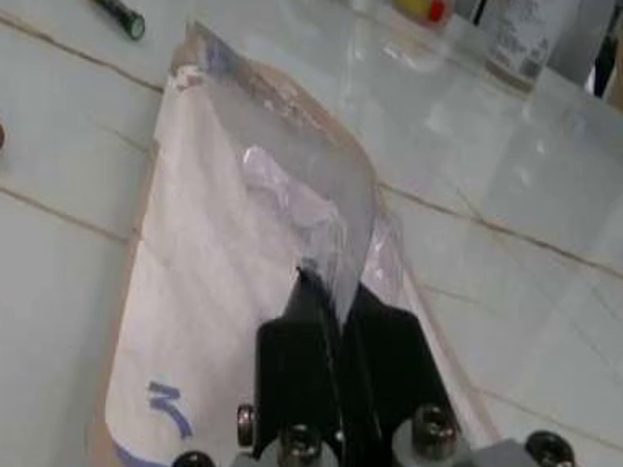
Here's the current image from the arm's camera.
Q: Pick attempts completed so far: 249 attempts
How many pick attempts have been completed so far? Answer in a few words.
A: 249 attempts
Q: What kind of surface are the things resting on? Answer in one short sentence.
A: They are resting on a shiny, pale tiled surface with brownish lines between the tiles.
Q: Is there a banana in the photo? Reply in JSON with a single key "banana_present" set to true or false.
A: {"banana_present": false}
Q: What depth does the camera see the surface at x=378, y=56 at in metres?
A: 0.416
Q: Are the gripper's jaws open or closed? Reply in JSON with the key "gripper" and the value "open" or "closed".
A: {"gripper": "closed"}
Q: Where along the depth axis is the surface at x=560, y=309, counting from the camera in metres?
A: 0.245
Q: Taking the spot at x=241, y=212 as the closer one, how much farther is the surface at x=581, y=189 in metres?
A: 0.223
